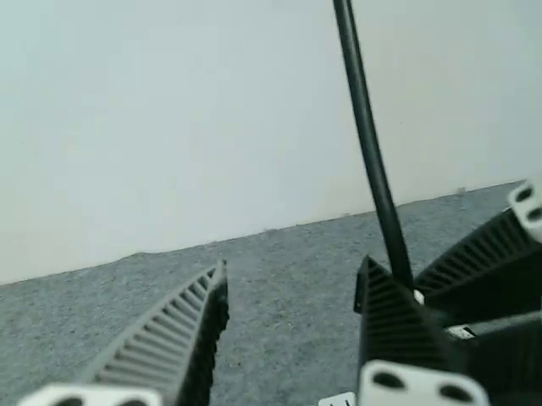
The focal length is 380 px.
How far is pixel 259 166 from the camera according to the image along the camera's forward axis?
49.9 cm

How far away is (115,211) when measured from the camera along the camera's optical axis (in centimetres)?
48.1

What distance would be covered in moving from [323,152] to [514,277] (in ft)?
1.357

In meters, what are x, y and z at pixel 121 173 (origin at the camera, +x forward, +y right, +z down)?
(0.460, -0.177, -0.036)

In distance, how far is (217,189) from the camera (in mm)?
499

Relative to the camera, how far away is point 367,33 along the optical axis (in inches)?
17.95

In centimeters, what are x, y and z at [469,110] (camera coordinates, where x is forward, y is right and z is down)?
(53.8, 28.1, -13.1)

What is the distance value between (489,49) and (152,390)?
585mm

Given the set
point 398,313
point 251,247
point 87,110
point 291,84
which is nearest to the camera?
point 398,313

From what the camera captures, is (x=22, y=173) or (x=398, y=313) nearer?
(x=398, y=313)

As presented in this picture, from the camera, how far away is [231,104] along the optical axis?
45.3 cm

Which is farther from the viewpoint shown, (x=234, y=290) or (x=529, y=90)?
(x=529, y=90)

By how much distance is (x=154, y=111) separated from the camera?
1.427 feet

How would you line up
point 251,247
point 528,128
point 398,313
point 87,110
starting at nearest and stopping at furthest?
point 398,313 → point 87,110 → point 251,247 → point 528,128

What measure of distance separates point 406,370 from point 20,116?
45.5 cm

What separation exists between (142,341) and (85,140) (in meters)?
0.399

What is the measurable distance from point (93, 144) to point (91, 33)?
4.61 inches

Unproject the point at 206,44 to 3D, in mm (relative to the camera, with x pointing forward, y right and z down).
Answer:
(416, -68, -173)

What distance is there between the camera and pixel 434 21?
47.1 centimetres

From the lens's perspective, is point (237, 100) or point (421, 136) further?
point (421, 136)

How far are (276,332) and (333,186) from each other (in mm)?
240

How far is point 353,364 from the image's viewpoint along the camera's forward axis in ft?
1.090

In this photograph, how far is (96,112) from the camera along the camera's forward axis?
421 millimetres
